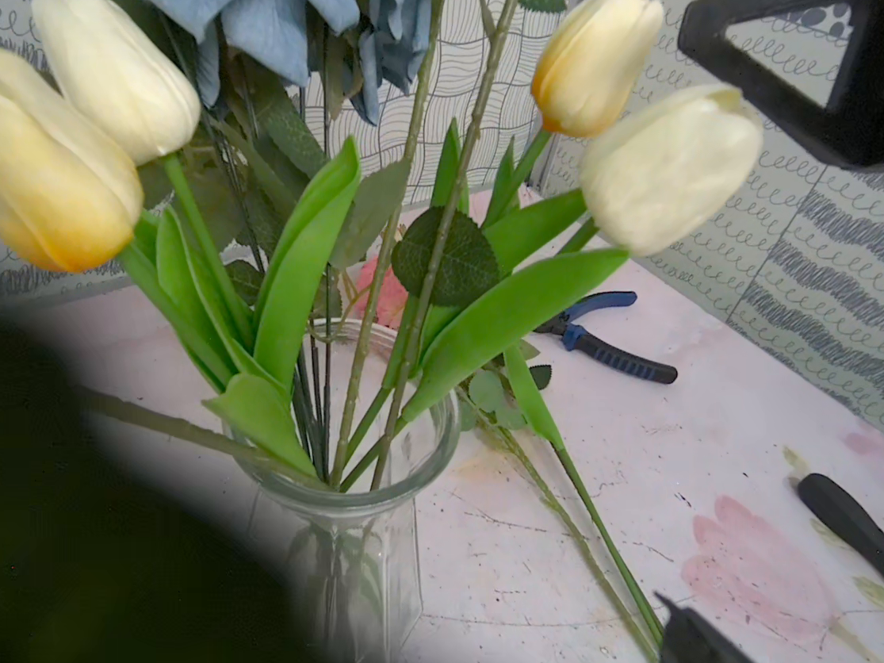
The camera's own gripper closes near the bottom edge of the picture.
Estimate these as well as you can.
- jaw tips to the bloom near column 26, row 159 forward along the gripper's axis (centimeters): 5
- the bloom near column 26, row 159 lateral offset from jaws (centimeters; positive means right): -7
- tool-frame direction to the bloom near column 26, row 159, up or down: up
